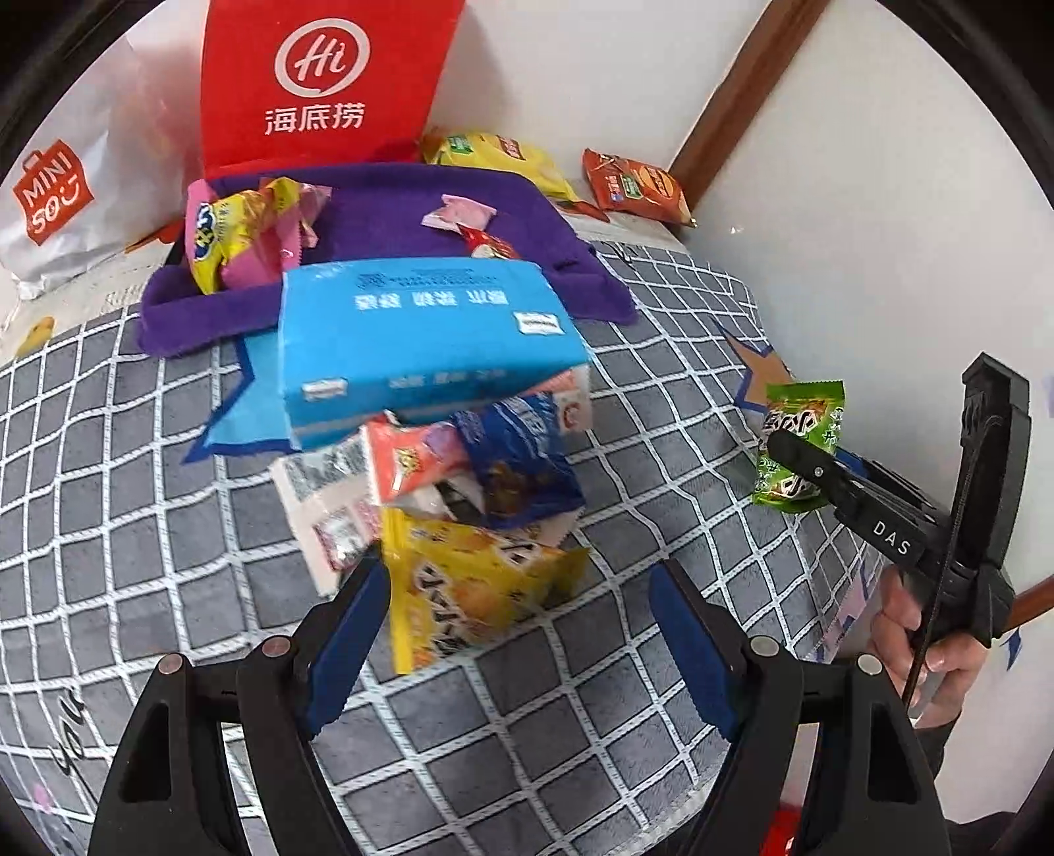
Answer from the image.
The way the yellow crinkled snack bag at column 455, row 149 must go, vertically in the frame, to land at the blue packet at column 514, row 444 is down.
In terms of distance from the viewer, the blue packet is, compared with the yellow crinkled snack bag at column 455, row 149, closer.
